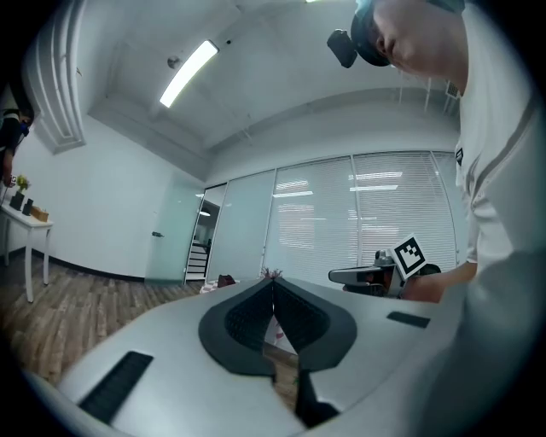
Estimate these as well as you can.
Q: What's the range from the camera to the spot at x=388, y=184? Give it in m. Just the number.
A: 1.12
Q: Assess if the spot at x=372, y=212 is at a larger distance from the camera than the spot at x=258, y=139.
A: no
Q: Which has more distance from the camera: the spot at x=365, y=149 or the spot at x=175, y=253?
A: spot at x=175, y=253
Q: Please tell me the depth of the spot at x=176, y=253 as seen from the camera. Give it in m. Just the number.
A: 2.36
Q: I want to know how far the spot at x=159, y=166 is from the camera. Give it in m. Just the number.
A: 2.07
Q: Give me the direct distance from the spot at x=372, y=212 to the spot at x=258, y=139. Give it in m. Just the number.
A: 2.48
